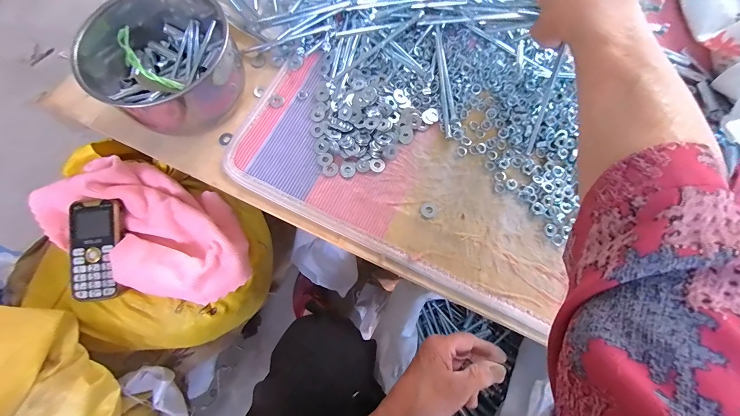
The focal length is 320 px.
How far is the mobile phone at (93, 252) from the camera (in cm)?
39.5
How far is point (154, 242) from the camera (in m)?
0.361
